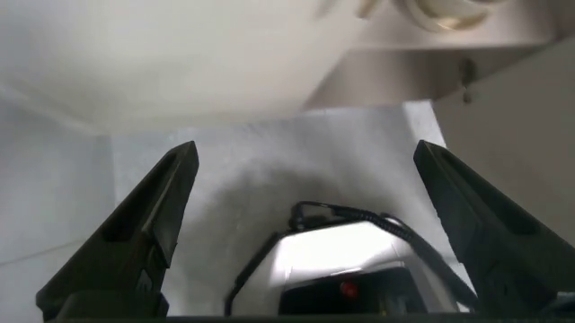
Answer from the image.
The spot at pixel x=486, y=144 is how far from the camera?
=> I'd say 67.8 cm.
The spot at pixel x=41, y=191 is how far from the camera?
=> I'd say 42.1 cm.
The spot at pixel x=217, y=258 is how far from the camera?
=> I'd say 75.0 cm.
